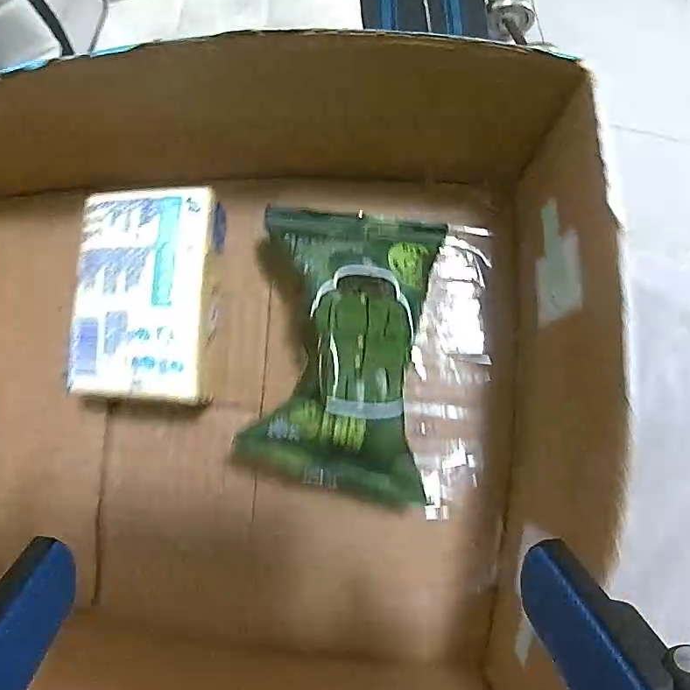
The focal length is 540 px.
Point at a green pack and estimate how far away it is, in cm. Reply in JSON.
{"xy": [336, 431], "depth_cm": 21.0}
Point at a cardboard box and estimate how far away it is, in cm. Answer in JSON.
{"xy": [264, 633], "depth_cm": 25.1}
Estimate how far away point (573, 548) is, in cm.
16.2
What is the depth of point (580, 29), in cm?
100.7
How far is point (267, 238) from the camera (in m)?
0.27
